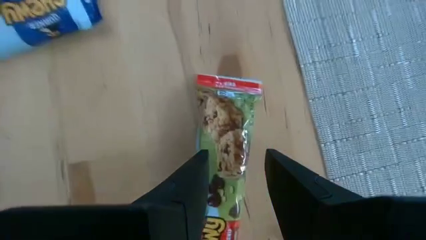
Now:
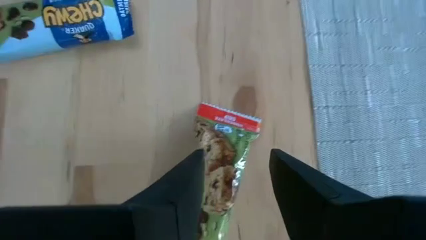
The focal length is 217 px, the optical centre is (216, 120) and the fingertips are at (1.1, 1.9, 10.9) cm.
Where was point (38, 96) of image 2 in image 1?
[17, 100]
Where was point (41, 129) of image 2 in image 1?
[27, 133]
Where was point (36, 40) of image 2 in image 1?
[2, 41]
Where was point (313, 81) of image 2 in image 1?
[296, 39]
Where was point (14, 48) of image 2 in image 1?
out of view
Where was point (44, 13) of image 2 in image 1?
[2, 10]
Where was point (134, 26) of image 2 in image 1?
[102, 11]
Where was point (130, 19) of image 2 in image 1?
[96, 4]
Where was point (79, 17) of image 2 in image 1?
[41, 9]
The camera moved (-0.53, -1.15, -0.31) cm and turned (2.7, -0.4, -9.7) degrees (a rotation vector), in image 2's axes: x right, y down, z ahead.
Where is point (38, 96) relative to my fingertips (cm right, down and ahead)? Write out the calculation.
Match in image 1: (17, 100)
Lens distortion: small
With the camera's turn undone = (17, 100) rotated by (-2.7, 0.4, 9.7) degrees = (26, 78)
Parallax in y = 78 - 96 = -18 px
Pixels from centre = 78 - 120 = -42 px
Depth = (focal length · move down - pixels from centre · move ahead) / parallax = (217 · (-1.15) - (-42) · (-0.31)) / (-18) = (-249.55 - 13.02) / (-18) = -262.57 / (-18) = 14.6 cm
Right of the camera ≈ -12.2 cm
Down from the camera ≈ -1.6 cm
From the fingertips = (right, down, depth) - fingertips = (-12.2, -1.6, 14.6) - (1.1, 1.9, 10.9) = (-13.3, -3.5, 3.7) cm
Is that point where the fingertips would close? no
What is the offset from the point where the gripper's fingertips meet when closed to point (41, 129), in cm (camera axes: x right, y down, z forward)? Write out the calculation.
Match in image 1: (27, 133)
Lens distortion: small
With the camera's turn undone = (27, 133) rotated by (-2.7, 0.4, 9.7) degrees = (29, 111)
Parallax in y = 111 - 129 = -18 px
Pixels from centre = 111 - 120 = -9 px
Depth = (focal length · move down - pixels from centre · move ahead) / parallax = (217 · (-1.15) - (-9) · (-0.31)) / (-18) = (-249.55 - 2.79) / (-18) = -252.34 / (-18) = 14.0 cm
Right of the camera ≈ -11.5 cm
Down from the camera ≈ 0.6 cm
From the fingertips = (right, down, depth) - fingertips = (-11.5, 0.6, 14.0) - (1.1, 1.9, 10.9) = (-12.6, -1.3, 3.1) cm
Is that point where the fingertips would close? no
